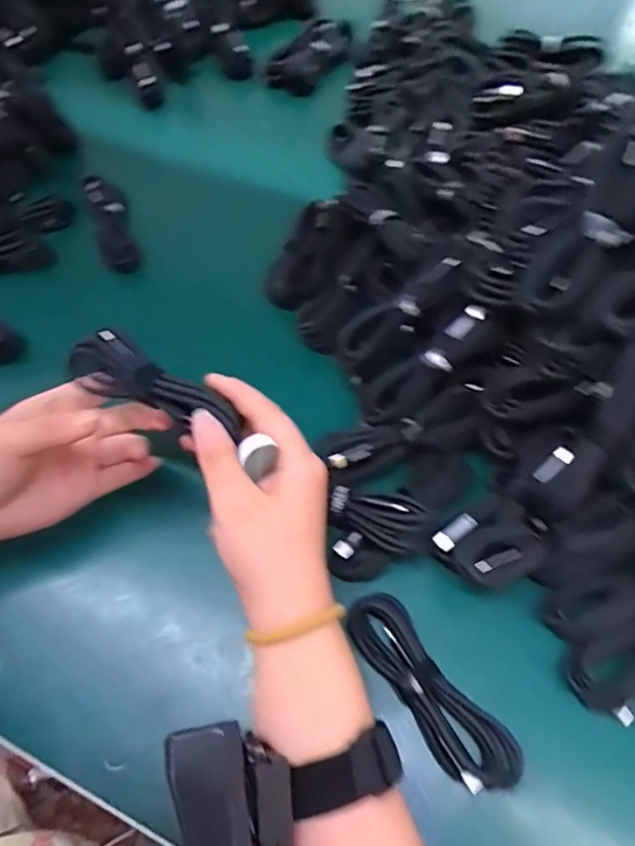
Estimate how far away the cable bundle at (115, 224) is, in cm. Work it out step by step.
Endpoints: (99, 176), (126, 274)
True span ≈ 9.0 cm
Span in pixels = √((126 - 99)² + (274 - 176)²) = 102 px
Focal length ≈ 530 px
Distance = focal length · true span / span in pixels = 530 · 9.0 / 102 = 46.8 cm
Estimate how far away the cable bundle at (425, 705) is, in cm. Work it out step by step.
Endpoints: (352, 604), (509, 789)
True span ≈ 13.0 cm
Span in pixels = √((509 - 352)² + (789 - 604)²) = 243 px
Distance = focal length · true span / span in pixels = 530 · 13.0 / 243 = 28.4 cm
